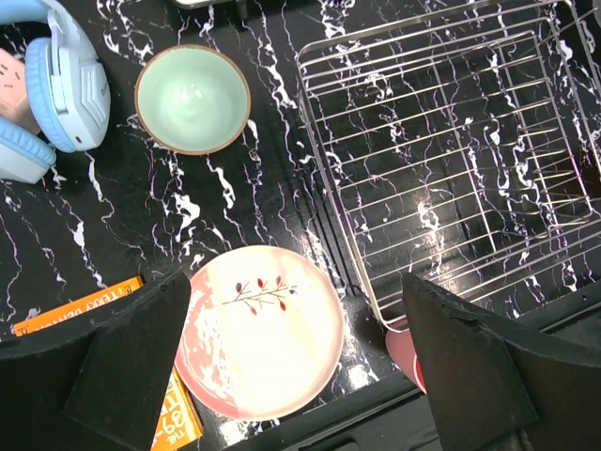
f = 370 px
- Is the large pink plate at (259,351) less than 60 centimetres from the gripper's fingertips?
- yes
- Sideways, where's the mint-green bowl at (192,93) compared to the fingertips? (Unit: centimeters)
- Looks like 12.5 centimetres to the left.
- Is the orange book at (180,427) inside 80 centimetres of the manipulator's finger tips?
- yes
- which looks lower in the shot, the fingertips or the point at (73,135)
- The fingertips are lower in the shot.
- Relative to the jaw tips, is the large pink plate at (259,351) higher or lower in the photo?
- The large pink plate at (259,351) is lower in the photo.
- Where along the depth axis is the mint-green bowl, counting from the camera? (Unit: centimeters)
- The camera is 41.8 centimetres from the mint-green bowl.
